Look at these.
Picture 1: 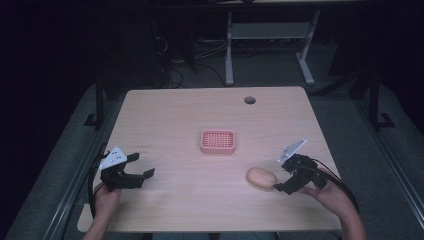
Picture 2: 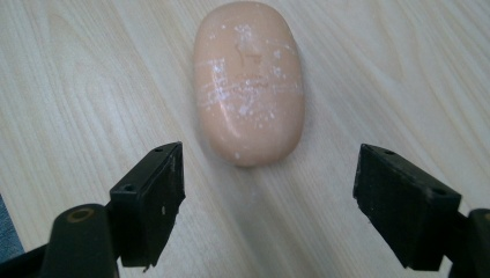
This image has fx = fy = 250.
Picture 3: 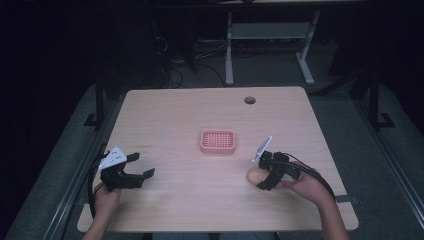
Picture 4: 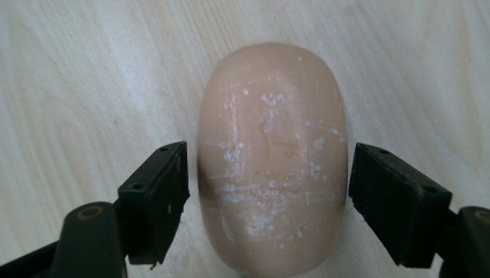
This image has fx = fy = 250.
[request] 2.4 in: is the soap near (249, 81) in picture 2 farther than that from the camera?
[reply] Yes
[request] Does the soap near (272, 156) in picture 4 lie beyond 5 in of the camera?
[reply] No
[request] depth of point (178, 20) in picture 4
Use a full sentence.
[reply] Seen from the camera, point (178, 20) in picture 4 lies at a depth of 4.5 in.
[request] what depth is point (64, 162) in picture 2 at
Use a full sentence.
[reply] Point (64, 162) in picture 2 has a depth from the camera of 5.8 in.
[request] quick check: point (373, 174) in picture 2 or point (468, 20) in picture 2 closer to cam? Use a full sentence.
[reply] Between point (468, 20) in picture 2 and point (373, 174) in picture 2, the nearer to the camera turns out to be point (373, 174) in picture 2.
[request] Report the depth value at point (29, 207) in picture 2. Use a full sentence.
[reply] The distance from the camera to point (29, 207) in picture 2 is 5.6 in.
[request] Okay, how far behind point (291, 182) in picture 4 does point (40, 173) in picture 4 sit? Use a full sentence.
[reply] Point (40, 173) in picture 4 sits deeper in the scene than point (291, 182) in picture 4, by 1.2 in.
